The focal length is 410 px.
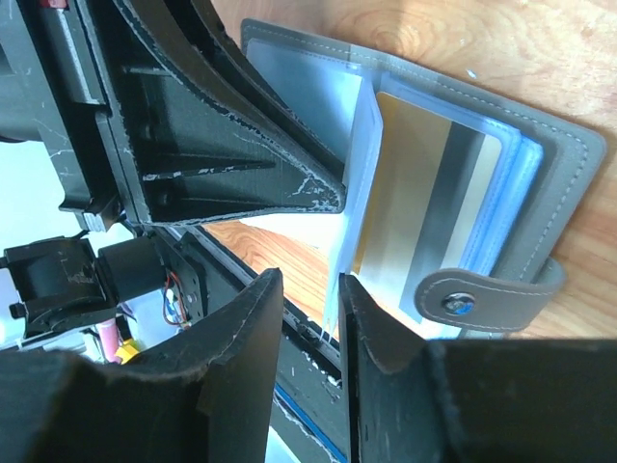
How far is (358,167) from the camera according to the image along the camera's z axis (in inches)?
6.46

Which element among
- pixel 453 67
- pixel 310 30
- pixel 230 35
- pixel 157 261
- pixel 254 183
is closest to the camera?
pixel 453 67

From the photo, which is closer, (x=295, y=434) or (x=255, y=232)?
(x=255, y=232)

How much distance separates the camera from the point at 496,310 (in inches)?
4.89

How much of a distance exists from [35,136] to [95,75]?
0.046m

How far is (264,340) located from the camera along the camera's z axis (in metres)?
0.112

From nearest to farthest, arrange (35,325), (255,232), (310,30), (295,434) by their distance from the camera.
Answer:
(310,30)
(255,232)
(295,434)
(35,325)

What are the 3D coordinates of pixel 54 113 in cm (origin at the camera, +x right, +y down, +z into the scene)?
(-8.0, -3.7, 13.3)

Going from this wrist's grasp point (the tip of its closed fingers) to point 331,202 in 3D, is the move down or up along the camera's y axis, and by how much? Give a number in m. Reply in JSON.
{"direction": "up", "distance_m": 0.029}

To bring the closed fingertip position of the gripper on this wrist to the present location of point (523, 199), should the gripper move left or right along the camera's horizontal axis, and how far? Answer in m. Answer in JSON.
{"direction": "right", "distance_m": 0.067}

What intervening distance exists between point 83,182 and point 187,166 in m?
0.036

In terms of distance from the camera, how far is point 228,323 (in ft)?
0.311

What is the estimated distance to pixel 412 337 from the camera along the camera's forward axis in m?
0.086

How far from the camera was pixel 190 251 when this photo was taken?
410 mm

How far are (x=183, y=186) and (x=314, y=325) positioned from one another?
0.481 feet

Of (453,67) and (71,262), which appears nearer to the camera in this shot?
(453,67)

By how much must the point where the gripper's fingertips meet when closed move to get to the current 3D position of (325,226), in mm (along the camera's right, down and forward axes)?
(9, -20, 65)

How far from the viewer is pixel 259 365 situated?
0.103 meters

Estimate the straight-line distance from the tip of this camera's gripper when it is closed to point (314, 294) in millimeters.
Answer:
108

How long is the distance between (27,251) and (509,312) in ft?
1.344

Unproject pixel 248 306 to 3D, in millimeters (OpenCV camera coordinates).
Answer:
(-15, 19, 107)

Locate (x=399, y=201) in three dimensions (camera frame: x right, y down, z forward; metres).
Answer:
(0.037, -0.012, 0.168)

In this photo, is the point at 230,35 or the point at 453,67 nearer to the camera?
the point at 453,67

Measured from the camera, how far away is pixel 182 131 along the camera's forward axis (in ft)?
0.513

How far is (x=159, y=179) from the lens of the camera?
0.164 metres

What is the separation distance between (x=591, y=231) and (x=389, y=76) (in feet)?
0.287

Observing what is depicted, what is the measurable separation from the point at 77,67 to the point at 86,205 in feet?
0.158
